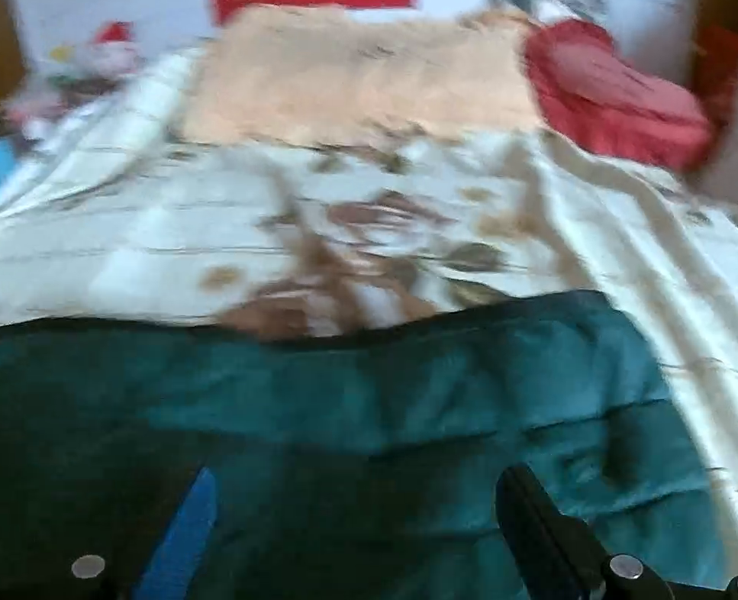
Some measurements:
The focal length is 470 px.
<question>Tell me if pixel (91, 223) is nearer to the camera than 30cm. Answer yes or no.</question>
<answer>No.</answer>
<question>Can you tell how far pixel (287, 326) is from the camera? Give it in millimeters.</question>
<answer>323mm.</answer>
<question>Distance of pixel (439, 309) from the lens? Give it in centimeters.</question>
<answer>32.3cm.</answer>
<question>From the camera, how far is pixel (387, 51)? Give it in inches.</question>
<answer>30.4in.</answer>
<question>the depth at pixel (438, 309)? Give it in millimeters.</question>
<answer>323mm.</answer>
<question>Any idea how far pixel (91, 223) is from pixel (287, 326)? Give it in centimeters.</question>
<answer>36.2cm.</answer>
